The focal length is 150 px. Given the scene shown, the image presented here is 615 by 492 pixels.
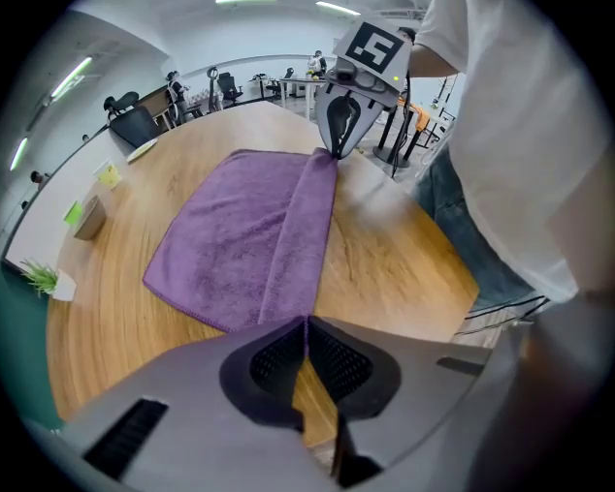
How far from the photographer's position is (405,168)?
1594 millimetres

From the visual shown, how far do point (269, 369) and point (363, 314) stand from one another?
9.4 centimetres

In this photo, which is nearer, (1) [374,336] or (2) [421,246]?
(1) [374,336]

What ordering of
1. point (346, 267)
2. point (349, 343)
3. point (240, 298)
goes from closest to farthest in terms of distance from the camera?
point (349, 343) → point (240, 298) → point (346, 267)

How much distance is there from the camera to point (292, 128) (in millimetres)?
310

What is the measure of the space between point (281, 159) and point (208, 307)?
0.241 meters

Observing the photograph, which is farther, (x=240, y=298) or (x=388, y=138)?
(x=388, y=138)

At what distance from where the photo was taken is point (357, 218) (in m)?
0.175

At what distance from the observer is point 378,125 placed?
235.4cm

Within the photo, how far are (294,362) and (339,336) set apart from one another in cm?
4.2

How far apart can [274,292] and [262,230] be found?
0.068 m

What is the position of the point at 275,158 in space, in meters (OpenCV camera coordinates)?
(-0.056, -0.153, 0.229)

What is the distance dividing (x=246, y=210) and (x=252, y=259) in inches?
2.61

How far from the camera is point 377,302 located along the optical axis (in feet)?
0.419

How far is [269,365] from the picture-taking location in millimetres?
61

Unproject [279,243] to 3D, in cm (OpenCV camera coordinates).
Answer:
(-2.9, -0.3, 15.0)

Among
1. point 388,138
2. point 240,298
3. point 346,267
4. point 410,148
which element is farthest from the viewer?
point 388,138

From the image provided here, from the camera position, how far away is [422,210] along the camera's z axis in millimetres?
194

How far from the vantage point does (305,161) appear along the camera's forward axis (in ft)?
0.743

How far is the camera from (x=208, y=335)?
0.103 m

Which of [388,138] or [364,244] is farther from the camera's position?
[388,138]

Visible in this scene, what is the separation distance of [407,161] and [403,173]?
0.424 m

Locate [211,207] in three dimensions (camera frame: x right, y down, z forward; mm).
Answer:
(-126, -51, 170)
